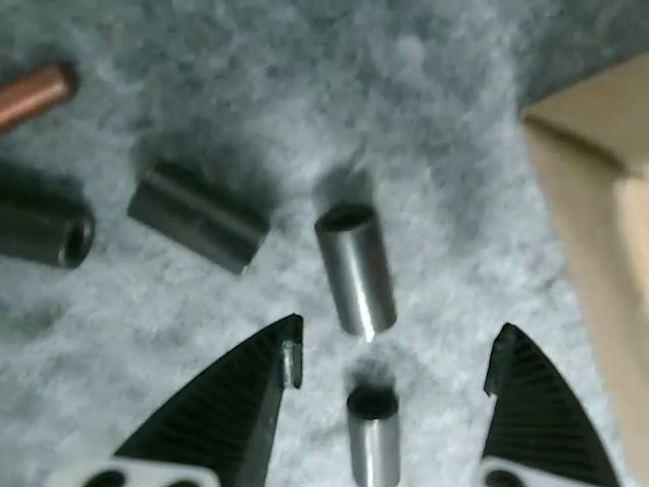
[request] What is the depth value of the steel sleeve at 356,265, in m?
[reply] Close to 0.122 m.
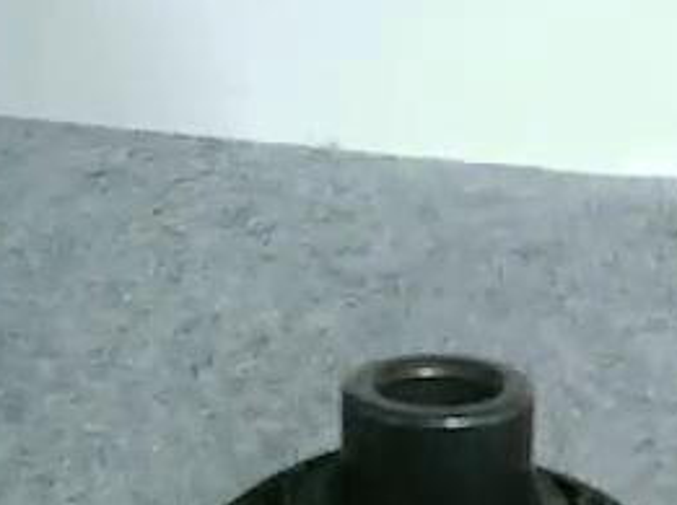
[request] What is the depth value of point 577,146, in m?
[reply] Close to 0.433 m.
